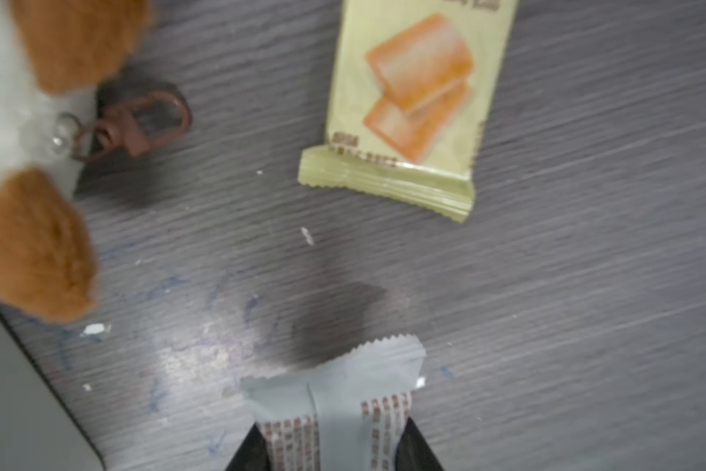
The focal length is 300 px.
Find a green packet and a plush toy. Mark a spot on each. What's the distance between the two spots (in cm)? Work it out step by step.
Green packet: pixel (422, 41), depth ≈ 7.7 cm
Plush toy: pixel (23, 51), depth ≈ 5.5 cm
Offset in the image plane ≈ 8.0 cm
Depth offset = 7.7 - 5.5 = 2.2 cm
Distance = √(offset in the image plane² + depth offset²) = √(8.0² + 2.2²) = 8.3 cm
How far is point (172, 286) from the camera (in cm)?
10.4
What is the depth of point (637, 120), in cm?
10.1
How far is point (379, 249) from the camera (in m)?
0.106
